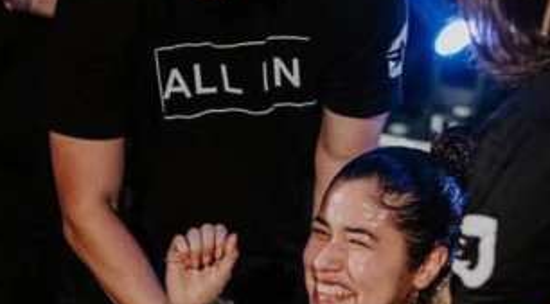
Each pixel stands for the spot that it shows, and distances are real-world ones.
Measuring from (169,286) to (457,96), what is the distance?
3.41 metres

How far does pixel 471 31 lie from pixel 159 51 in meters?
0.93

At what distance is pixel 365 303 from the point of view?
2.23m

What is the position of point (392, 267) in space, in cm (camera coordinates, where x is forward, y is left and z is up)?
(225, -20, -19)

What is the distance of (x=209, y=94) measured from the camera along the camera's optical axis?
2.52 meters

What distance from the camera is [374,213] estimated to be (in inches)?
88.5

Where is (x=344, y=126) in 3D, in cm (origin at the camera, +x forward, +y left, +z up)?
(261, -14, 5)

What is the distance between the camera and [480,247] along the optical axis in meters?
1.57

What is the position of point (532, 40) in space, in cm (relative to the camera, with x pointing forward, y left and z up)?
(162, -32, 14)

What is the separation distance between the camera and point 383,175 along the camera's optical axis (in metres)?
2.27

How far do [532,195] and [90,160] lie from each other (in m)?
1.20

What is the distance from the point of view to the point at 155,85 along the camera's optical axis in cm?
255

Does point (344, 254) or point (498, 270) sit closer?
point (498, 270)

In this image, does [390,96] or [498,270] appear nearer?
[498,270]

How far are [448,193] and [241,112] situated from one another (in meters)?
0.46

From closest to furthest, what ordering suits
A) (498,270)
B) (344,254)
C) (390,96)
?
(498,270), (344,254), (390,96)

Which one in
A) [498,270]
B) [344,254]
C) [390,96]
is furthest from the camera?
[390,96]

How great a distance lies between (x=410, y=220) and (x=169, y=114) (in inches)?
21.7

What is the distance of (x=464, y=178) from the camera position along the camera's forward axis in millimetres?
2395

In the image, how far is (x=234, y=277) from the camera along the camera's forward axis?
8.58 ft

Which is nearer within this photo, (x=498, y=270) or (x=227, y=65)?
(x=498, y=270)

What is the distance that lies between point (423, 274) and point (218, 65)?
563 mm

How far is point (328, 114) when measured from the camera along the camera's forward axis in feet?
8.58
